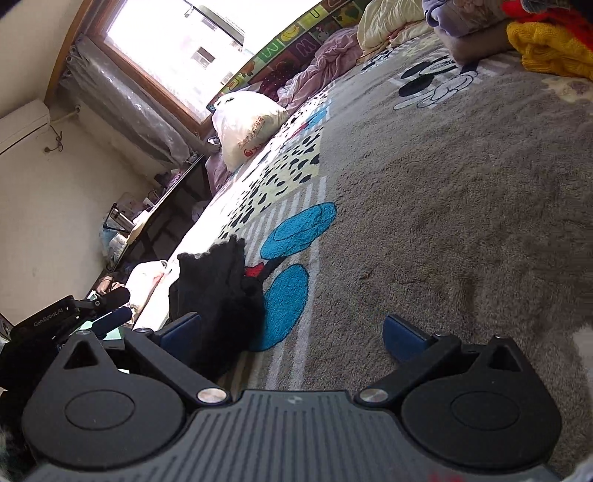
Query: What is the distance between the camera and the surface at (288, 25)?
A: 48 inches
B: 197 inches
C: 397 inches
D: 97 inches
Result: A
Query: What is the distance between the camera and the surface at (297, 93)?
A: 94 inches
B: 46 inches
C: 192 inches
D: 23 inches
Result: B
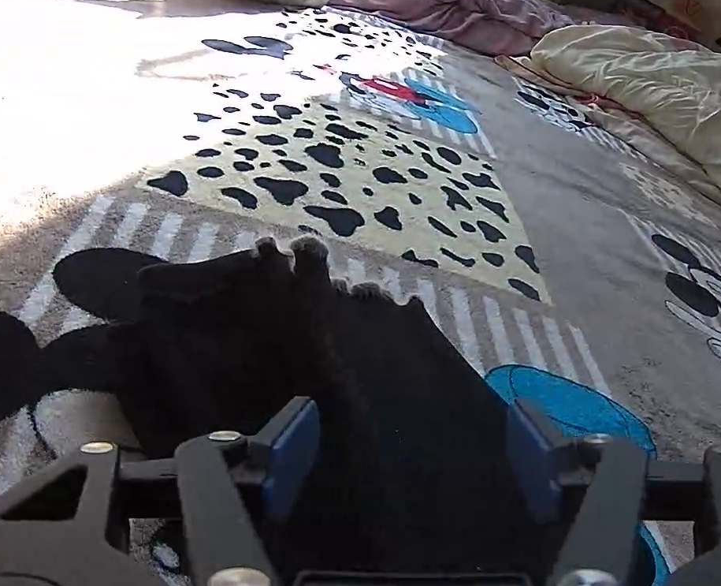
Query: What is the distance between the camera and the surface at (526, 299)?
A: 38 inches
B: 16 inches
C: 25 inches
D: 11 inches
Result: B
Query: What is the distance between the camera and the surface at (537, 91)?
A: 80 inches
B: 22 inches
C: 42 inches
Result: C
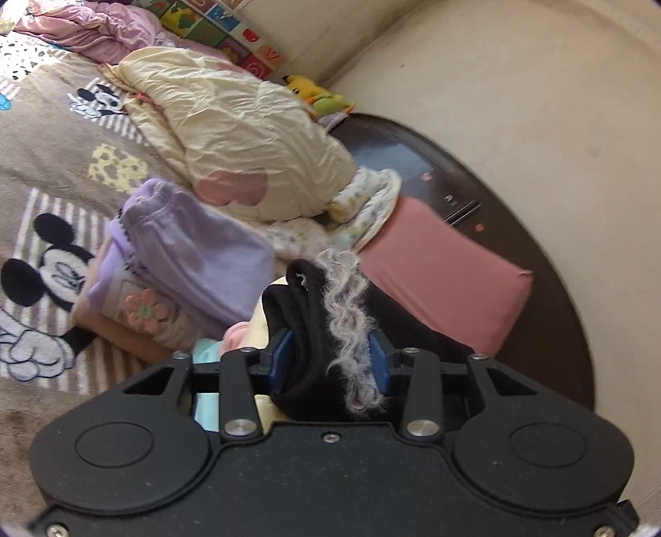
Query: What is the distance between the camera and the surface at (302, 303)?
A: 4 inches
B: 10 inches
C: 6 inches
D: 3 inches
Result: C
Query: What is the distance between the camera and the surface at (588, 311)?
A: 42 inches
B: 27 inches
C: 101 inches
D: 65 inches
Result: B
